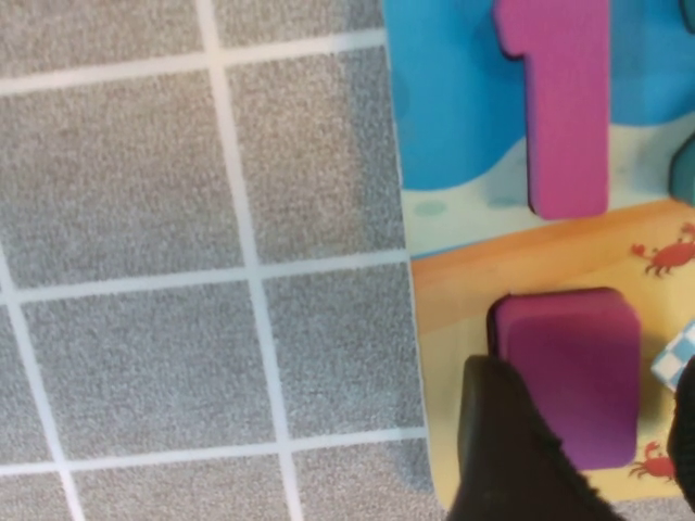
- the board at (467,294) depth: 12.2 cm
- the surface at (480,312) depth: 12.3 cm
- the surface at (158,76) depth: 12.0 cm
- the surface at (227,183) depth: 12.4 cm
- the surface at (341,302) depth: 13.0 cm
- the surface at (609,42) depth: 10.8 cm
